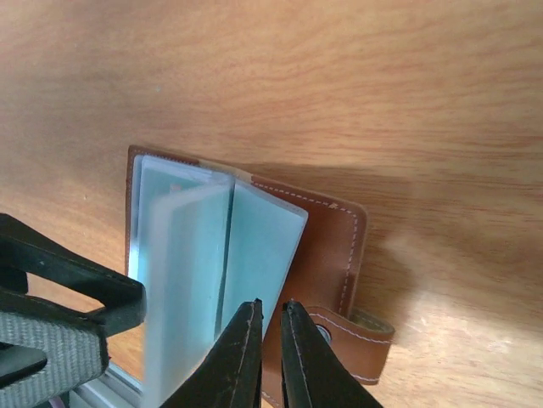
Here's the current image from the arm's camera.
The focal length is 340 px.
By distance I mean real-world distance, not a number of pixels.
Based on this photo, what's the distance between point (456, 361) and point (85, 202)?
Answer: ~255 mm.
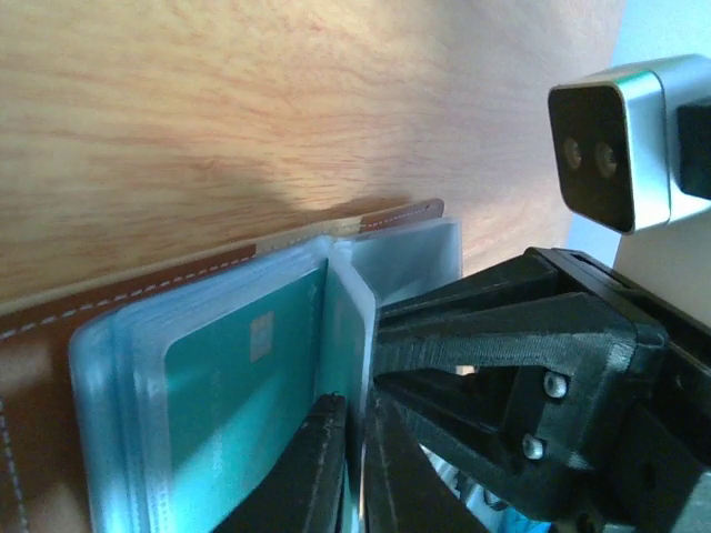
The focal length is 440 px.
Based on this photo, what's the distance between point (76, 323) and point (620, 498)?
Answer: ~139 mm.
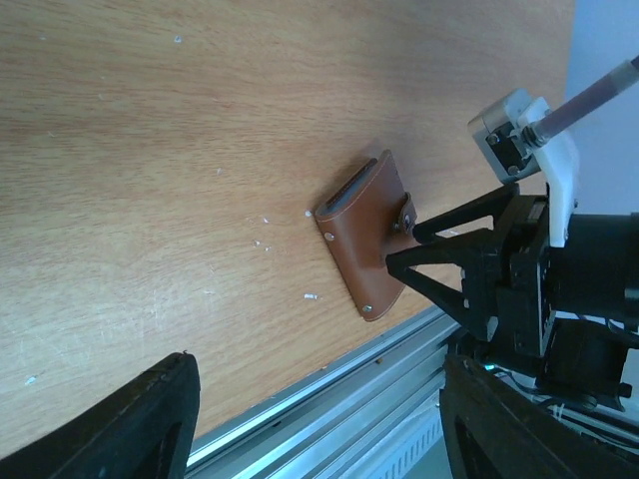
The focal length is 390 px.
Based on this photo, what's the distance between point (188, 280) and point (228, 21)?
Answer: ~128 mm.
